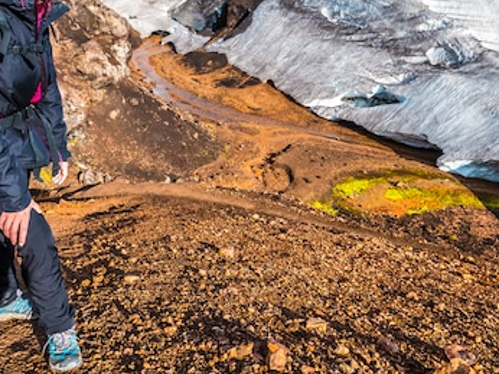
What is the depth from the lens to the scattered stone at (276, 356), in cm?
282.2
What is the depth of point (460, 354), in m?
3.141
